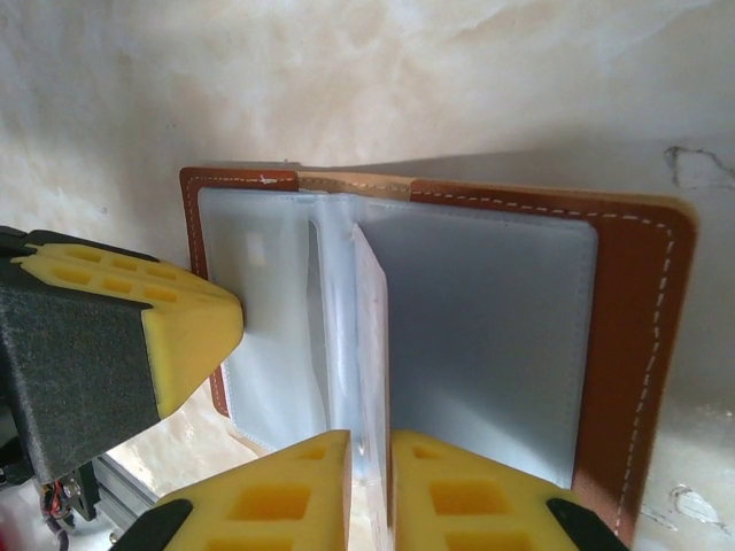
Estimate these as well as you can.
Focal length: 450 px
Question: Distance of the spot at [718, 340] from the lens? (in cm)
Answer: I'd estimate 8.8 cm.

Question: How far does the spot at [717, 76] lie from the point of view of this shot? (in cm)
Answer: About 7.7 cm from the camera.

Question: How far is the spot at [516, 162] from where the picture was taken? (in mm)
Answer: The spot at [516, 162] sits about 100 mm away.

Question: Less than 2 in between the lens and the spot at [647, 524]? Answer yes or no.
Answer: no

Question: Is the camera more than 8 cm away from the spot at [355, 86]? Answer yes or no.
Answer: yes

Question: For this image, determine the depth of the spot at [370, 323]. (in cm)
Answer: Maybe 12.7 cm.

